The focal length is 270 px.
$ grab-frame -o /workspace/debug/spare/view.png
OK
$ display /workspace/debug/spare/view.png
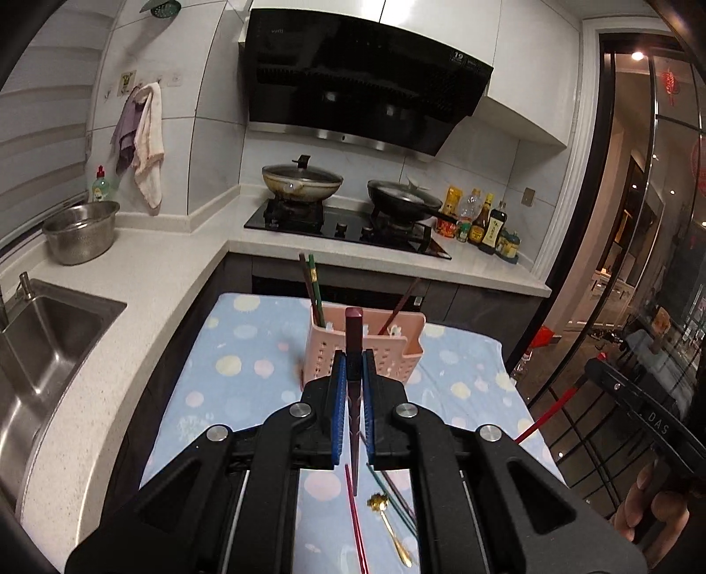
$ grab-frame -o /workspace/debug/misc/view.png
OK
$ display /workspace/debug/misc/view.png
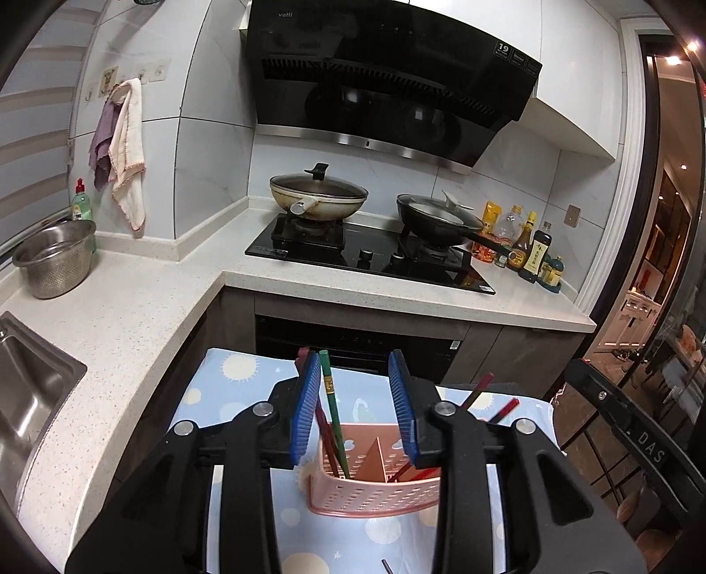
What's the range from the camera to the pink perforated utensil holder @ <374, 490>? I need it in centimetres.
19.7 centimeters
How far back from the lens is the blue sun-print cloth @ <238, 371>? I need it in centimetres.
41.5 centimeters
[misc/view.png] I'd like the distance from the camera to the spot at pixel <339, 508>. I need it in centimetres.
23.7 centimeters
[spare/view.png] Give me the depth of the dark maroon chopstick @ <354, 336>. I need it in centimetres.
10.9 centimeters
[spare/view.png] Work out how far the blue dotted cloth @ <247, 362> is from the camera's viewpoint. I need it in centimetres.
44.4 centimeters
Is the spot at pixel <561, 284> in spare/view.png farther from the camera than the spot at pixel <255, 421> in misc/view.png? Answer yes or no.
yes
